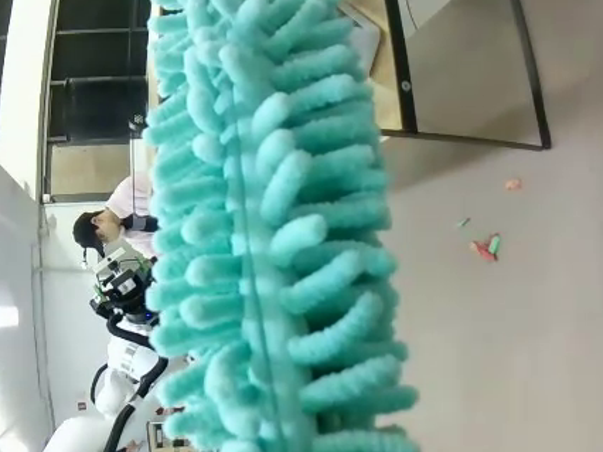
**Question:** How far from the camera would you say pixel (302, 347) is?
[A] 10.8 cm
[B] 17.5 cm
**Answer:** [A]

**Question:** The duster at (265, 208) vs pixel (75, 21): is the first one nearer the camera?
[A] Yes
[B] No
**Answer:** [A]

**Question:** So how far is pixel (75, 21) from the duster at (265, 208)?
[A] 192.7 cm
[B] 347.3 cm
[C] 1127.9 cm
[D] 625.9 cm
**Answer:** [D]

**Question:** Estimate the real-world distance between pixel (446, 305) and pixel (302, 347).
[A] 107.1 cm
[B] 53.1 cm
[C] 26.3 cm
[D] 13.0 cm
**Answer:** [B]

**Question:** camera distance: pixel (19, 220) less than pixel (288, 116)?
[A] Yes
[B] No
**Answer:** [B]

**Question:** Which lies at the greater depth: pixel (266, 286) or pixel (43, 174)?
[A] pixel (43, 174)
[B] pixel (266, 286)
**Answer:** [A]

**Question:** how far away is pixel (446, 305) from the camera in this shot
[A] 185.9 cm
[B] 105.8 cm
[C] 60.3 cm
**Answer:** [C]

